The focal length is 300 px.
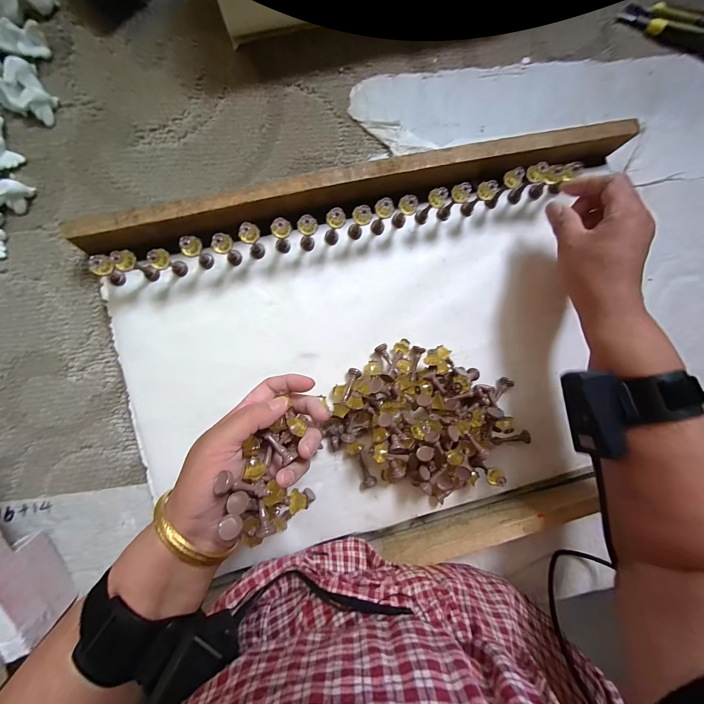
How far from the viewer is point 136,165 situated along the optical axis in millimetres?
323

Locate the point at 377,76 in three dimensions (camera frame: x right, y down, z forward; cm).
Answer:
(2.9, -31.9, 34.6)

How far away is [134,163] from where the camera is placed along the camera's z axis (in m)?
0.323

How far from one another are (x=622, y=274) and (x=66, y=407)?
545mm

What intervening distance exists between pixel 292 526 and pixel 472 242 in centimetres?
37.9

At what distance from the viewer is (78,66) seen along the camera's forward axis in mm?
312

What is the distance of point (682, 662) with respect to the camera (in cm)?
16.0

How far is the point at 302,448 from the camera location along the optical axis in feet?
0.771

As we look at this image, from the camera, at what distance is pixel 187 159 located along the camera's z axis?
330mm

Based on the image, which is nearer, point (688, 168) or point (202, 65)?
point (202, 65)

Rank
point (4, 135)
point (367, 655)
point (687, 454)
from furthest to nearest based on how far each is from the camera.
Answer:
point (4, 135)
point (687, 454)
point (367, 655)

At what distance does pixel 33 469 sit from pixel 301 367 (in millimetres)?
299

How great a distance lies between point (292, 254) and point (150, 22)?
0.290 meters

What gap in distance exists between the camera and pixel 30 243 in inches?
12.16

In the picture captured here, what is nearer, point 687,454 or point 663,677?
point 663,677

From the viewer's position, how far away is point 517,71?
0.364 m

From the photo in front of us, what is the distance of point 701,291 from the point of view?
39.1 centimetres

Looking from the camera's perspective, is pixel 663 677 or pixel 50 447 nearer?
pixel 663 677

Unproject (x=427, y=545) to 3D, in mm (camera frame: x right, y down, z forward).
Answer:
(77, 198, 306)

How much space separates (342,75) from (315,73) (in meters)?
0.030

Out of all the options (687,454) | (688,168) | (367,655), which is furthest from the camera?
(688,168)

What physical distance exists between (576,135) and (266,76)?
0.345m

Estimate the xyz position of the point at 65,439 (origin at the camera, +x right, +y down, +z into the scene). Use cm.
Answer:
(-29.9, 9.2, 31.2)
